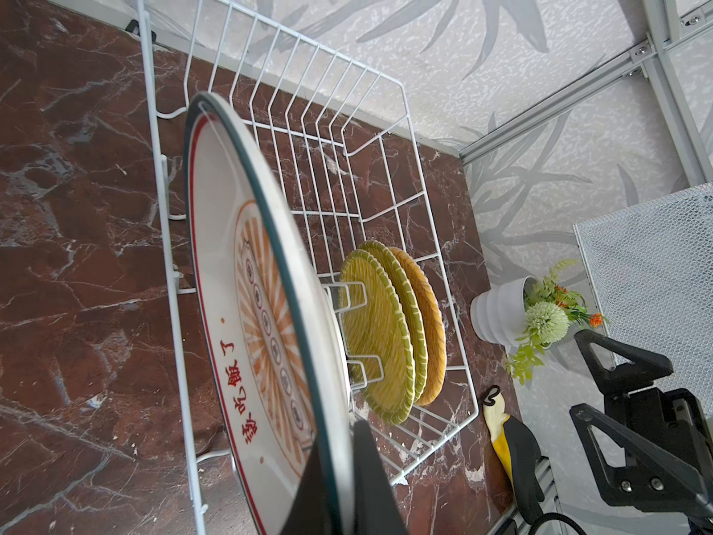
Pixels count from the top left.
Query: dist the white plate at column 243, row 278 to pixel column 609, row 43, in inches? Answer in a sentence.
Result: The 3D distance between the white plate at column 243, row 278 and pixel column 609, row 43 comes to 30.4 inches.
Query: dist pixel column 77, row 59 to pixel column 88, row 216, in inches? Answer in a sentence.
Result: The 3D distance between pixel column 77, row 59 and pixel column 88, row 216 comes to 6.1 inches.
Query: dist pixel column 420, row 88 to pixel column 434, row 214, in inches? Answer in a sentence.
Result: The 3D distance between pixel column 420, row 88 and pixel column 434, row 214 comes to 9.1 inches.
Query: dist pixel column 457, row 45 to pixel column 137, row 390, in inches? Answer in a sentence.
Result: The 3D distance between pixel column 457, row 45 and pixel column 137, row 390 comes to 24.7 inches.
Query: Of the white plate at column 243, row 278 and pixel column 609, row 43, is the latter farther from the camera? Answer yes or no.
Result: yes
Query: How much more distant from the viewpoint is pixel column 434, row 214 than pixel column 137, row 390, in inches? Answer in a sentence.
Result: Measured from the camera, pixel column 434, row 214 sits behind pixel column 137, row 390 by 15.2 inches.
